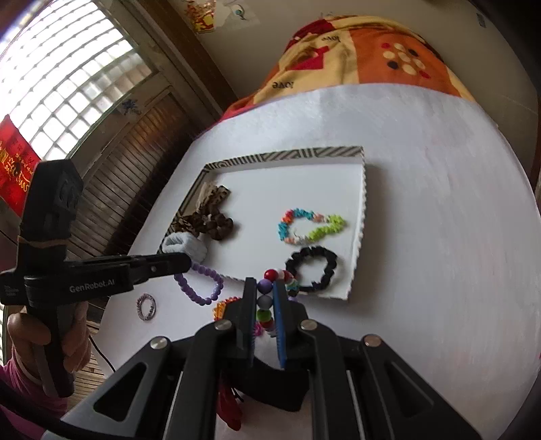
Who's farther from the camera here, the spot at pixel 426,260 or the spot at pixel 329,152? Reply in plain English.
The spot at pixel 329,152, by depth.
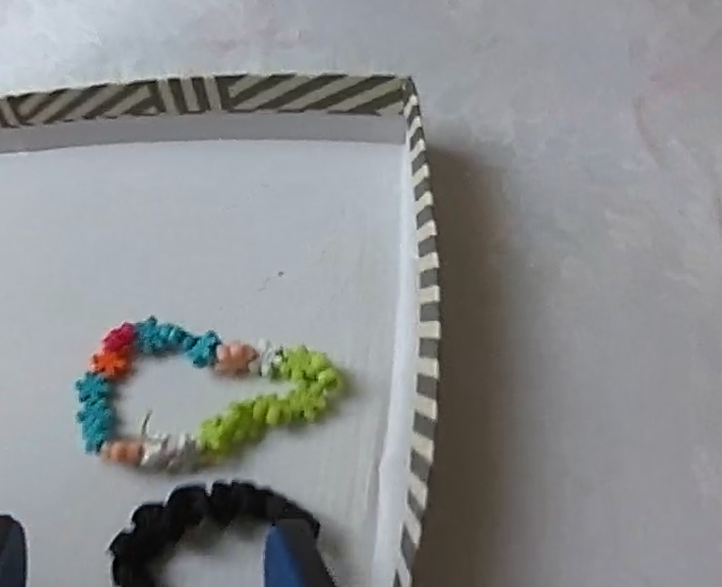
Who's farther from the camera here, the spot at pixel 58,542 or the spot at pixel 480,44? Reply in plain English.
The spot at pixel 480,44, by depth.
